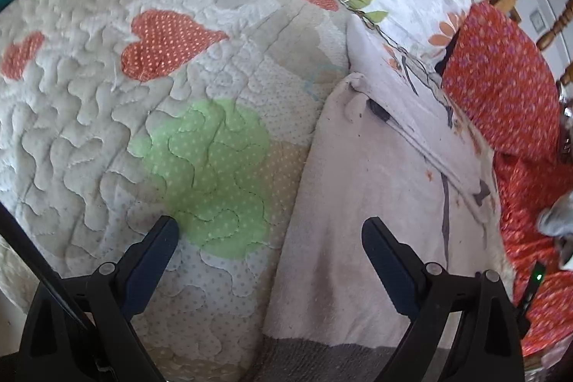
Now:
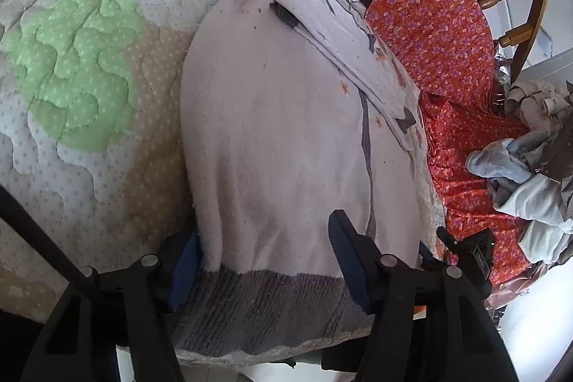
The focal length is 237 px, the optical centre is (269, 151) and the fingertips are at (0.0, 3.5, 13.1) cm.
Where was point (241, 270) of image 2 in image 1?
[333, 343]
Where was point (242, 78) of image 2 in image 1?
[351, 187]
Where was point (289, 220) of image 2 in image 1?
[379, 305]
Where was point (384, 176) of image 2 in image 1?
[459, 256]
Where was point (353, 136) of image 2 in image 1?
[436, 222]
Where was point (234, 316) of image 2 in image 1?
[320, 378]
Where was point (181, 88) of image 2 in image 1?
[299, 198]
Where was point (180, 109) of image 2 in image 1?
[299, 219]
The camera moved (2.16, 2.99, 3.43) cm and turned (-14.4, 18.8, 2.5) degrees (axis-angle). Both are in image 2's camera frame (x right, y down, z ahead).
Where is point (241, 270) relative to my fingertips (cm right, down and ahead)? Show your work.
In image 1: (333, 343)
Lens distortion: too large to triangulate
Estimated depth ≈ 11.9 cm
Right of the camera ≈ -1.5 cm
Down from the camera ≈ 6.6 cm
From the fingertips = (right, down, depth) - fingertips = (-1.5, 6.6, 11.9) - (0.0, 3.5, 13.1) = (-1.5, 3.1, -1.2) cm
Between the fingers? no
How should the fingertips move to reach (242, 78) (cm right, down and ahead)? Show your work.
In image 1: (351, 187)
Lens distortion: too large to triangulate
Estimated depth ≈ 15.5 cm
Right of the camera = (x - centre x) × depth / focal length = (242 - 269) × 15.5 / 237 = -1.8 cm
Down from the camera = (y - centre y) × depth / focal length = (78 - 151) × 15.5 / 237 = -4.8 cm
From the fingertips = (right, down, depth) - fingertips = (-1.8, -4.8, 15.5) - (0.0, 3.5, 13.1) = (-1.8, -8.3, 2.4) cm
Between the fingers? no
